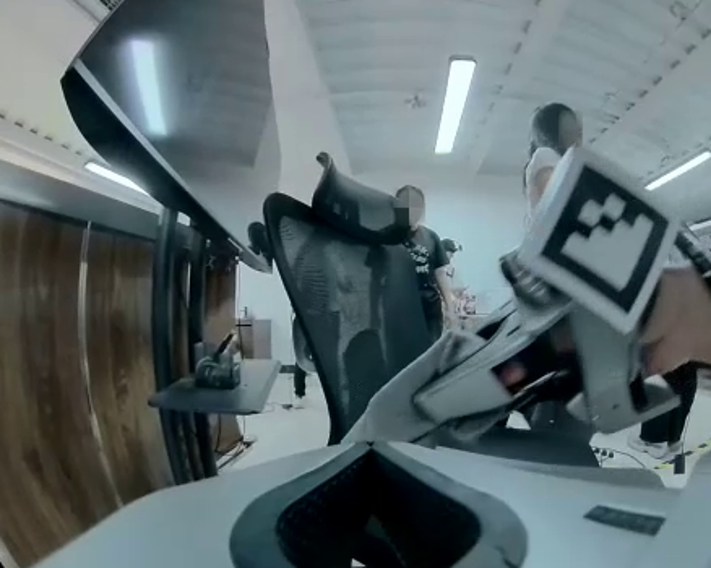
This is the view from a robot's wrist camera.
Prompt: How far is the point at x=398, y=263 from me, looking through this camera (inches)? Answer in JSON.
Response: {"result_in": 27.3}

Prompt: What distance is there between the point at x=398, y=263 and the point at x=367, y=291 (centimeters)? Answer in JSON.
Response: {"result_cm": 17.9}

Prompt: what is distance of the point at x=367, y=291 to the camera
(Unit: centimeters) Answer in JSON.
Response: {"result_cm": 56.0}

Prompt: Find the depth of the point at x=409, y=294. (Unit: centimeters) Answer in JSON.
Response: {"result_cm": 68.5}

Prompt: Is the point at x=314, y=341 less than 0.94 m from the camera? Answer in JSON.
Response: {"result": true}

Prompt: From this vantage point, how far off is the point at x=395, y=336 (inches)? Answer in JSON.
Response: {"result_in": 22.5}

